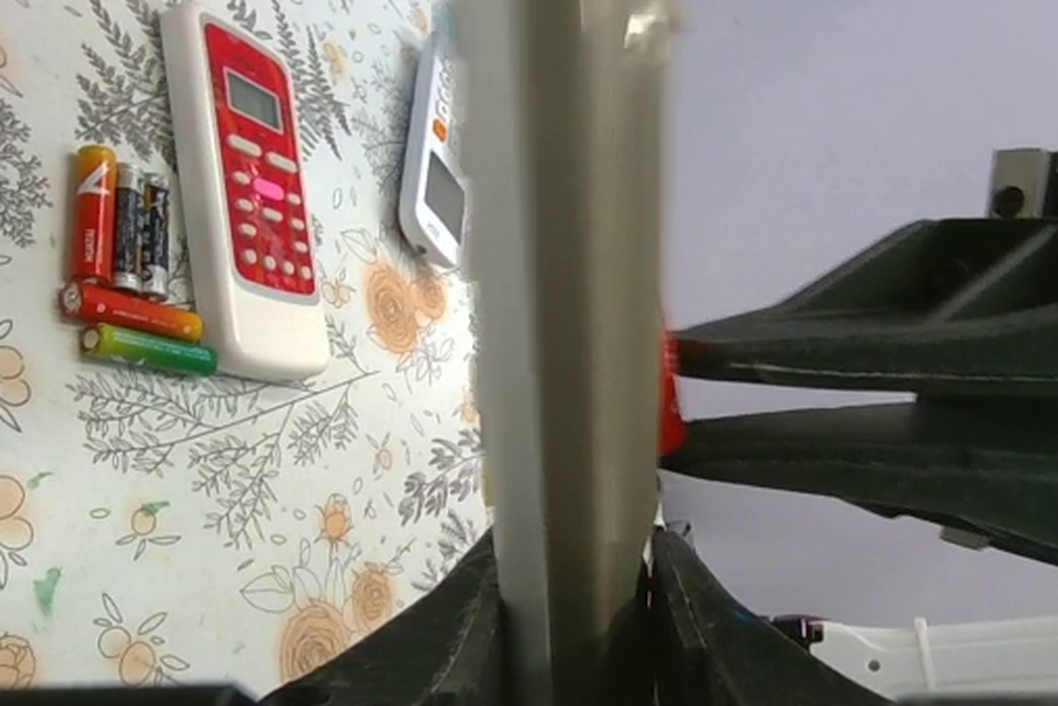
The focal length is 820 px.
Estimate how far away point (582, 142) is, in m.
0.075
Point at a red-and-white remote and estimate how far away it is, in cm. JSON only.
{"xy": [232, 96], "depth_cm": 29.2}
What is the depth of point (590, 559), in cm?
9.8
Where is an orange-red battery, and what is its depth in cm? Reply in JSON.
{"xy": [94, 200], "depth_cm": 23.9}
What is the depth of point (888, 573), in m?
0.788
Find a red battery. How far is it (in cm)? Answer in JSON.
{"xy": [94, 305], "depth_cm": 23.2}
